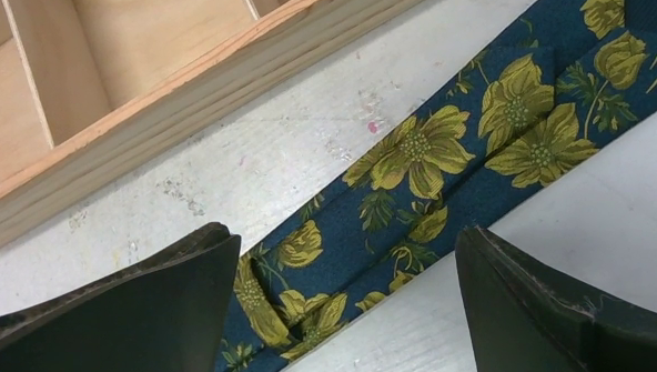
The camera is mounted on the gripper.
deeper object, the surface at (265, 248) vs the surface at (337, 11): the surface at (265, 248)
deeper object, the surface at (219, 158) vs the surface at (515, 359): the surface at (219, 158)
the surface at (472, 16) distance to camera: 212 mm
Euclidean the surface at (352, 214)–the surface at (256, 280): 54 mm
